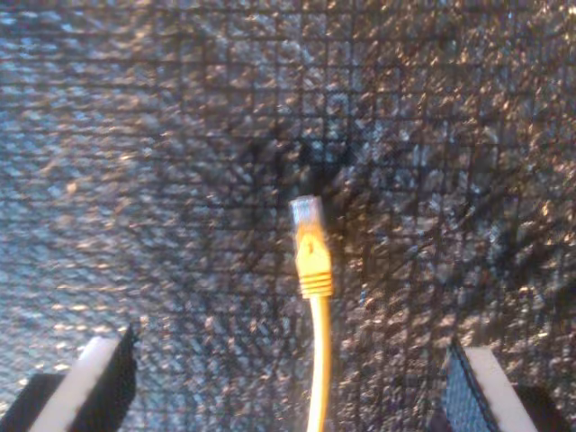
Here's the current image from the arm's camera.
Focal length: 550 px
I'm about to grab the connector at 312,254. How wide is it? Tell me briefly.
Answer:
Probably around 1.1 centimetres.
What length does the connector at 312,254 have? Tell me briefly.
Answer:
I'd say 3.7 centimetres.
